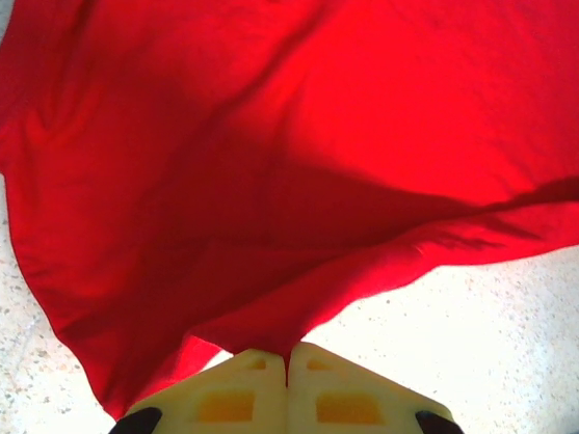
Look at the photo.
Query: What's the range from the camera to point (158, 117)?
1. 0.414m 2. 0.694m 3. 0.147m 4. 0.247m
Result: 4. 0.247m
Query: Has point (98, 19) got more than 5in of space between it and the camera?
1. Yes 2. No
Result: 1. Yes
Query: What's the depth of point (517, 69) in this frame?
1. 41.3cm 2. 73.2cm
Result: 1. 41.3cm
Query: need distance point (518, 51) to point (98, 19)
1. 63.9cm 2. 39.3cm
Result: 2. 39.3cm
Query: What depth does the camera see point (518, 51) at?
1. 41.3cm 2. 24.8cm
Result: 1. 41.3cm
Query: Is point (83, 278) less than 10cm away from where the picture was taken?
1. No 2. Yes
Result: 1. No
